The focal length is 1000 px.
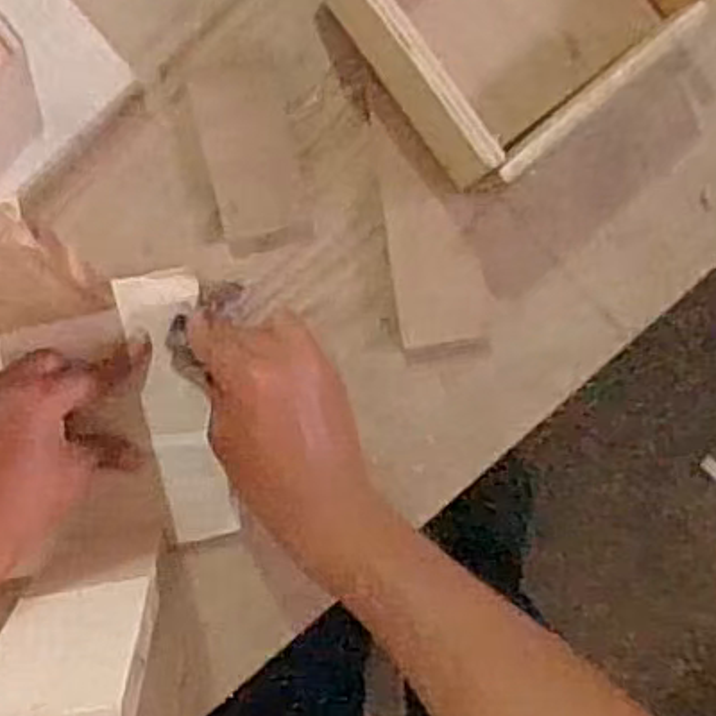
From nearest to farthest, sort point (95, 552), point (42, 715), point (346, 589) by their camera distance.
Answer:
point (42, 715)
point (346, 589)
point (95, 552)

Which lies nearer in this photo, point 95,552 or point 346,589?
point 346,589

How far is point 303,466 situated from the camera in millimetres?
478

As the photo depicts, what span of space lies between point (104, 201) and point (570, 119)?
247 mm

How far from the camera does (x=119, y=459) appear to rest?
1.788 feet

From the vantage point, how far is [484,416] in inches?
22.77

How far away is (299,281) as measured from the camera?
56.7cm

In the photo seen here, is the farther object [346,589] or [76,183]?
[76,183]

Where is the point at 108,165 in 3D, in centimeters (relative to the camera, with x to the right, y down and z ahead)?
(-14.0, -10.7, 55.2)

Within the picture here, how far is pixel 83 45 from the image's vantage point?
0.545 meters

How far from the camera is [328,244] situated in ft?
1.858

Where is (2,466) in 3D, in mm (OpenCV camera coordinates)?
(-178, 54, 478)

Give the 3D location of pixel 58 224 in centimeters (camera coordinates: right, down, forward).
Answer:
(-16.7, -7.4, 54.4)

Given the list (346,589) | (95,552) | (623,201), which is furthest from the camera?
(623,201)

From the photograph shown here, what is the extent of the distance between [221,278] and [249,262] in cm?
1.8

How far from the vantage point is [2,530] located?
1.504 ft

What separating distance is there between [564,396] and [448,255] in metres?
0.103

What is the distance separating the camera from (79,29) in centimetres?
54.4

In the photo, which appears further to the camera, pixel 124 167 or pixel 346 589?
pixel 124 167

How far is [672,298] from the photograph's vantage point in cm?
59.0

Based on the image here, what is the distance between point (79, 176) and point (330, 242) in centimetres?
14.4

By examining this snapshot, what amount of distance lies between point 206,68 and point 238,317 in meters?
0.138

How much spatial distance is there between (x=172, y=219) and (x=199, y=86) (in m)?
0.074
